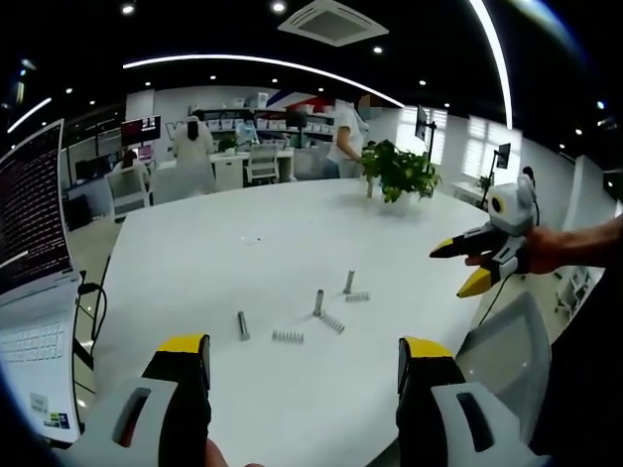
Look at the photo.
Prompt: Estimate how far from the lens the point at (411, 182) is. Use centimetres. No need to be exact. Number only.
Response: 82

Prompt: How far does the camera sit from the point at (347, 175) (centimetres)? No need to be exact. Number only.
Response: 169

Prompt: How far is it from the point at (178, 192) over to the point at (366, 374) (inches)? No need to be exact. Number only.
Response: 50

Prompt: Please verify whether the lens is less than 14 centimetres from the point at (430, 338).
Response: No

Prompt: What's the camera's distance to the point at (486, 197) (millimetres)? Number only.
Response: 2177

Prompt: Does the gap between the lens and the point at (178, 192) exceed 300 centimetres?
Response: No

